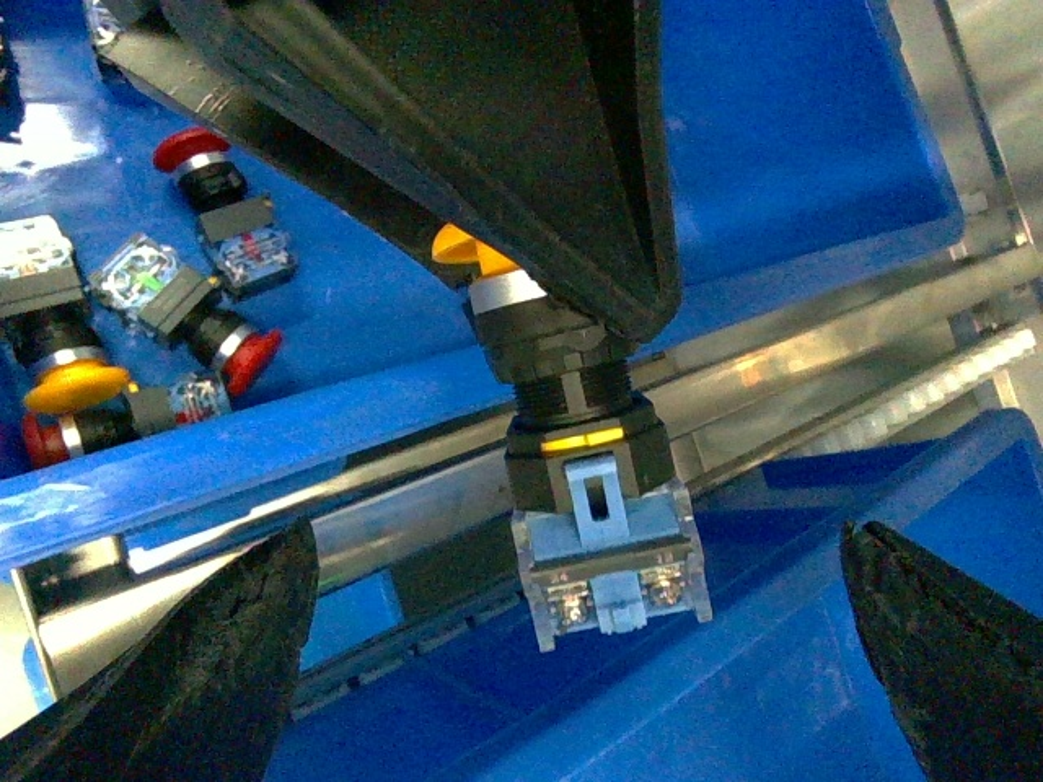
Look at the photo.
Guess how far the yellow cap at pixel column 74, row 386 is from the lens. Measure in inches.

9.8 in

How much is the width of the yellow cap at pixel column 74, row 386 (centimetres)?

1.8 cm

